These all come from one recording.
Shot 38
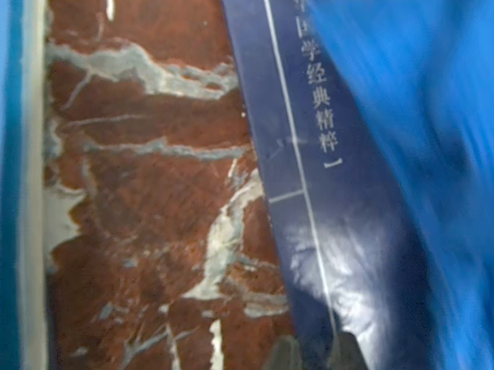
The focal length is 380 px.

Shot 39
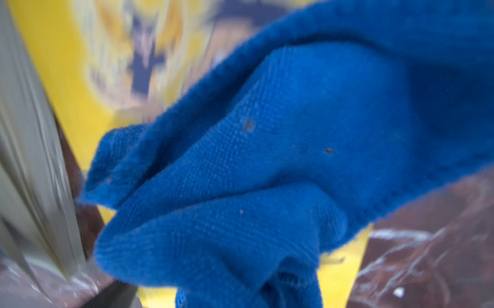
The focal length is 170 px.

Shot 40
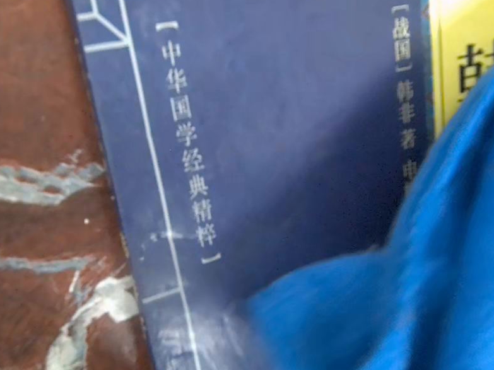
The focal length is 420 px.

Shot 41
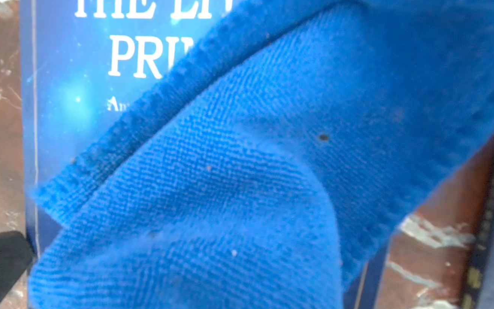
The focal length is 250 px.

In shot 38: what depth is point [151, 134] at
approximately 0.092 metres
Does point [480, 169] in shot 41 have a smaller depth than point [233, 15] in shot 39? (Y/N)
N
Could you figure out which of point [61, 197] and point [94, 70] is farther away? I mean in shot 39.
point [61, 197]
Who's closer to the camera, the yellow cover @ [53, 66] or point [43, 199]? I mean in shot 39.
the yellow cover @ [53, 66]
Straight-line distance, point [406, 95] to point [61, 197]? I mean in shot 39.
approximately 0.193 metres
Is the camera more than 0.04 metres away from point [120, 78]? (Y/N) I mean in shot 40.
Y
